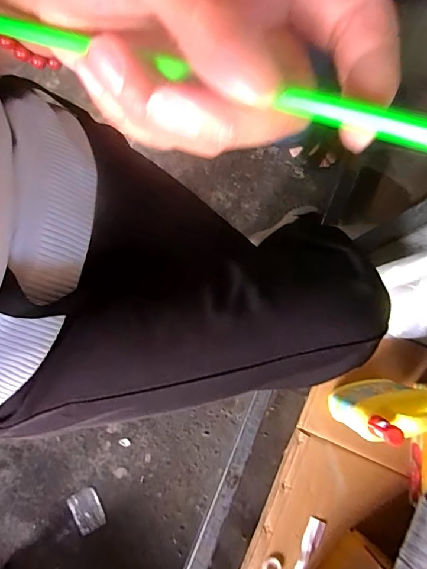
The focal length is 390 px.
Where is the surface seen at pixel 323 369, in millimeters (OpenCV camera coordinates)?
(113, 87, 406)

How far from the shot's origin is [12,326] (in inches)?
12.31

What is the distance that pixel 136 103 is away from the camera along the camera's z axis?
12.4 centimetres

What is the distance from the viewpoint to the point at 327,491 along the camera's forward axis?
82.1 centimetres

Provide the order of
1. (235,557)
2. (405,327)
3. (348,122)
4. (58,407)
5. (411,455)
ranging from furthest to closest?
(235,557)
(411,455)
(405,327)
(58,407)
(348,122)

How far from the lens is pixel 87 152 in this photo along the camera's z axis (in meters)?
0.372

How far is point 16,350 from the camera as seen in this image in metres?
0.323

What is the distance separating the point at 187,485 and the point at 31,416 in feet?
2.260

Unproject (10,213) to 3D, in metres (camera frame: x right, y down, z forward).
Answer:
(-0.151, -0.053, 0.288)

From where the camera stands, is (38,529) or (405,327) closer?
(405,327)

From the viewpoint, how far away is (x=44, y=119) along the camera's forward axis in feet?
1.109

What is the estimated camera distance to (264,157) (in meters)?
1.016

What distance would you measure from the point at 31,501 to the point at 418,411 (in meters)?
0.871

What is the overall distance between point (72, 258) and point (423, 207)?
0.344 meters

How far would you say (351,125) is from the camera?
0.344 feet

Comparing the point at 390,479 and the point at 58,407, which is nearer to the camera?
the point at 58,407

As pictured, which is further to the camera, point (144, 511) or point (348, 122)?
point (144, 511)

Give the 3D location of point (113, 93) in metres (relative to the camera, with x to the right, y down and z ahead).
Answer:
(-0.033, -0.064, 0.129)

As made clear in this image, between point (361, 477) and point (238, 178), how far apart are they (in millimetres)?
740

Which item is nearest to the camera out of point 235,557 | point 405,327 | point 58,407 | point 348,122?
point 348,122

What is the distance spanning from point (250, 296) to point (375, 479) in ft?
2.235

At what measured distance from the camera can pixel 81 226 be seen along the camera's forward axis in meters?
0.350

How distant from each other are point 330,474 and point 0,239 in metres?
0.795
